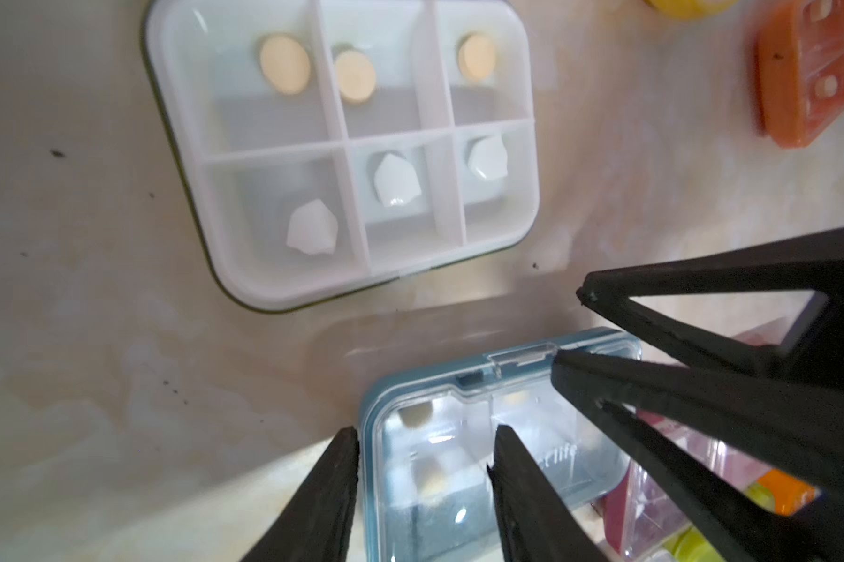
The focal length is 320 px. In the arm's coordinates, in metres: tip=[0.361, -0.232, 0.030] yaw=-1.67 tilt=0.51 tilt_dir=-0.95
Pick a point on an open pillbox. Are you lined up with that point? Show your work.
Open pillbox: at (348, 145)
Where the gripper would land: (408, 434)
Gap right in the image ≈ -0.019 m
Gap up in the image ≈ 0.082 m
Image right, in the arm's axes = (cos(yaw), sin(yaw)) = (cos(-1.67), sin(-1.67)) = (-0.099, -0.995)
Image up, in the arm's axes = (-sin(yaw), cos(yaw)) = (0.995, -0.099)
Move = gap right × image right + gap up × image up = -0.019 × (-0.099, -0.995) + 0.082 × (0.995, -0.099) = (0.083, 0.011) m
Target = tip + move = (0.361, -0.232) + (0.083, 0.011) = (0.444, -0.221) m
Distance to move = √(0.083² + 0.011²) = 0.084 m
Lined up (within 0.02 m)? 0.084 ≥ 0.02, so no
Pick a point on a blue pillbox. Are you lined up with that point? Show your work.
Blue pillbox: at (454, 462)
Where the gripper would land: (408, 434)
Gap right in the image ≈ 0.017 m
Gap up in the image ≈ -0.014 m
Image right, in the arm's axes = (cos(yaw), sin(yaw)) = (cos(-1.67), sin(-1.67)) = (-0.099, -0.995)
Image up, in the arm's axes = (-sin(yaw), cos(yaw)) = (0.995, -0.099)
Move = gap right × image right + gap up × image up = 0.017 × (-0.099, -0.995) + (-0.014) × (0.995, -0.099) = (-0.016, -0.016) m
Target = tip + move = (0.361, -0.232) + (-0.016, -0.016) = (0.345, -0.248) m
Distance to move = √((-0.016)² + (-0.016)²) = 0.023 m
Lined up (within 0.02 m)? 0.023 ≥ 0.02, so no
